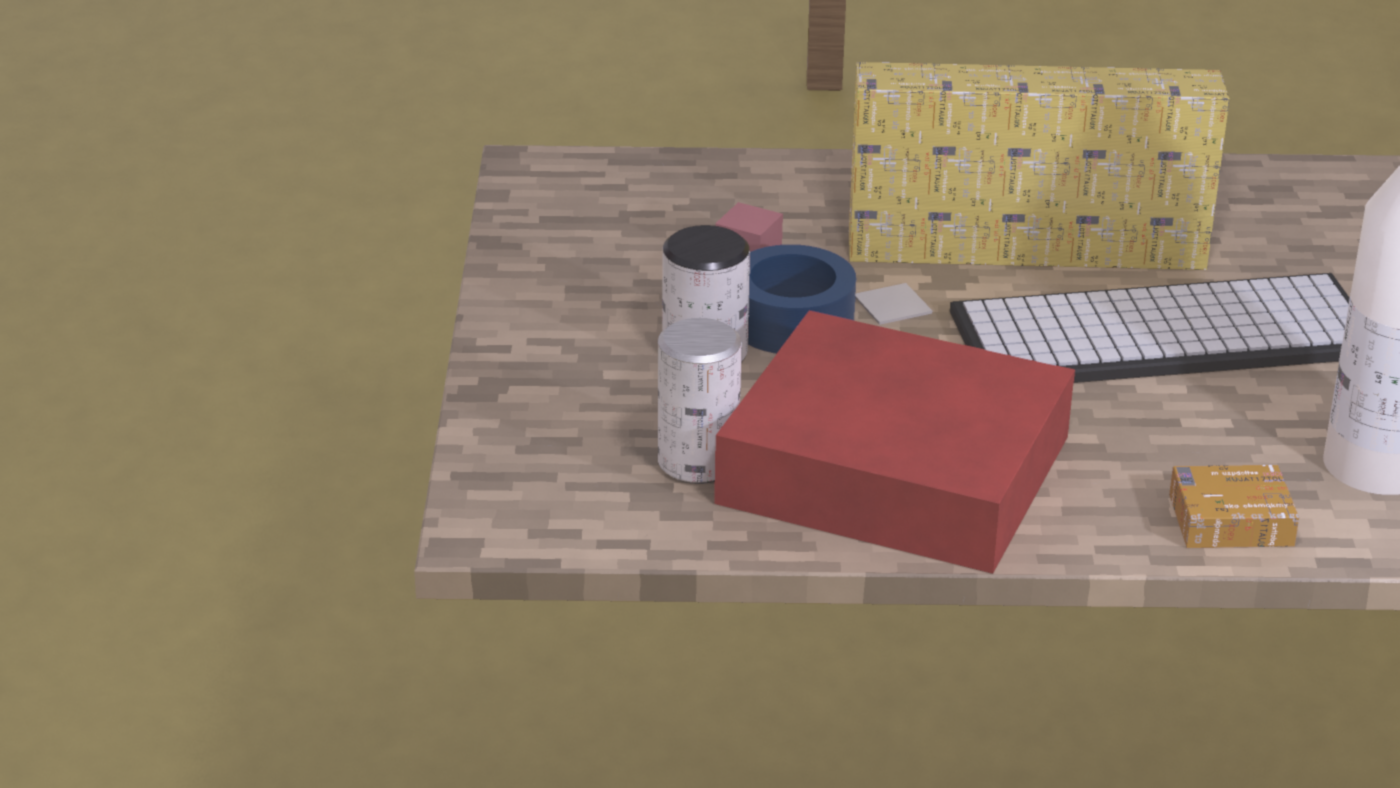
- How far away from the viewer does the point at (16, 695) sit in meters? Format: JSON
- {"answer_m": 2.94}
- How far away from the viewer does the point at (983, 466) sit in meters? Format: JSON
- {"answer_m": 2.02}
- How far away from the viewer does the can seen at (695, 394) sit in meters? Format: JSON
- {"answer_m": 2.06}
